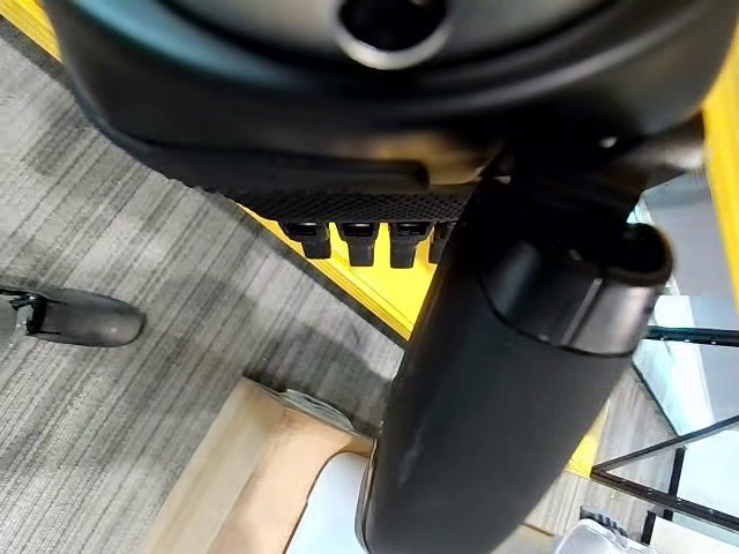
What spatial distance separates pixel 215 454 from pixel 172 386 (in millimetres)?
118

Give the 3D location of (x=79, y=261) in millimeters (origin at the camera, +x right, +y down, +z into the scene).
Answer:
(-402, -40, 451)

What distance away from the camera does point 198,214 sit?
52.4cm

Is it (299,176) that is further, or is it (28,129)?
(28,129)

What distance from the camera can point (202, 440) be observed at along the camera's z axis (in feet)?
1.739

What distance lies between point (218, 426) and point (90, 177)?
15.15 inches

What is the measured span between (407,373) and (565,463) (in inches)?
1.49

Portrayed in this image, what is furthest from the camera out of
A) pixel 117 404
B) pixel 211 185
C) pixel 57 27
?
pixel 117 404

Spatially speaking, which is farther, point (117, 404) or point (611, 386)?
point (117, 404)

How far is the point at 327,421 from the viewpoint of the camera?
1.549 feet

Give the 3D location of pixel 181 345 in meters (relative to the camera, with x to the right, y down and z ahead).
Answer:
(-0.304, 0.079, 0.516)

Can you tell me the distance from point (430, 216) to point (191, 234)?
0.530 meters

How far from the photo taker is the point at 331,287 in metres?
0.657

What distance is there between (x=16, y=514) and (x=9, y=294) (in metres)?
0.276

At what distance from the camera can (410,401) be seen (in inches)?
2.83

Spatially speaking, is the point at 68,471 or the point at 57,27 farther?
the point at 68,471

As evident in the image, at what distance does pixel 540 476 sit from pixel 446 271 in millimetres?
47

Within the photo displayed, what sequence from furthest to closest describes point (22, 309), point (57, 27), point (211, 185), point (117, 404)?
point (117, 404)
point (22, 309)
point (211, 185)
point (57, 27)

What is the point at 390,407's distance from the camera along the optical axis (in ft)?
0.261

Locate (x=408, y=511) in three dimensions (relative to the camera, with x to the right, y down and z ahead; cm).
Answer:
(0.5, 5.1, 8.2)

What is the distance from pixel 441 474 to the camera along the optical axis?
0.242 ft

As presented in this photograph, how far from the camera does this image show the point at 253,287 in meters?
0.571

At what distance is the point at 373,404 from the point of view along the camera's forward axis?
728mm
